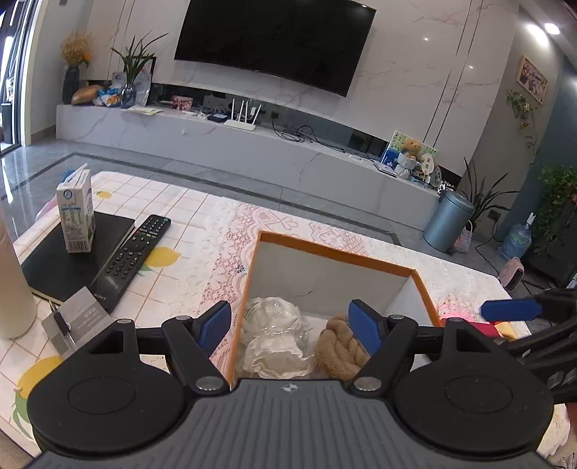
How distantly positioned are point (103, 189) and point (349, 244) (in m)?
0.536

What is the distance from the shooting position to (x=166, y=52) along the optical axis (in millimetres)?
1411

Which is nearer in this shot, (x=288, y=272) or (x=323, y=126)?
(x=288, y=272)

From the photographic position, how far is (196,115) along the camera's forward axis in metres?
1.586

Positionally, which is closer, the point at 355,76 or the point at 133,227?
the point at 133,227

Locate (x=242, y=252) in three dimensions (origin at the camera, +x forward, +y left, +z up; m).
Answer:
(0.439, 0.077, -0.019)

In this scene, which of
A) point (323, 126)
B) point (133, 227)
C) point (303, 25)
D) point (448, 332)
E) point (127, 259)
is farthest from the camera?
point (323, 126)

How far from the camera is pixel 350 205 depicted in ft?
5.799

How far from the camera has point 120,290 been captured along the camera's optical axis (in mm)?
289

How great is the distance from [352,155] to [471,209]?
2.970 ft

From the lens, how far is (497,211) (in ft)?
6.517

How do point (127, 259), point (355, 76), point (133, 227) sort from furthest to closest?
point (355, 76) > point (133, 227) > point (127, 259)

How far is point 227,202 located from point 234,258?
0.185m

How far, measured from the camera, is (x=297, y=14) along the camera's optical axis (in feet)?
3.987

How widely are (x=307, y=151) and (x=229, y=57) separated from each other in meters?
0.802

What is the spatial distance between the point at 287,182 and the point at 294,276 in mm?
1433

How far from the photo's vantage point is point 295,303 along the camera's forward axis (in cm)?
35.5

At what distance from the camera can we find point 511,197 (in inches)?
74.16

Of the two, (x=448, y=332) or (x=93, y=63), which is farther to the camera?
(x=93, y=63)

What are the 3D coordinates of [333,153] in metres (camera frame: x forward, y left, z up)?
(1.653, -0.278, 0.559)

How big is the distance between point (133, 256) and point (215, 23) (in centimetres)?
168.1

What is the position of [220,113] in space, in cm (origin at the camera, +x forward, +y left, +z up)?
(165.4, 46.8, 86.7)

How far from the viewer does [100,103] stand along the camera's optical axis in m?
1.422
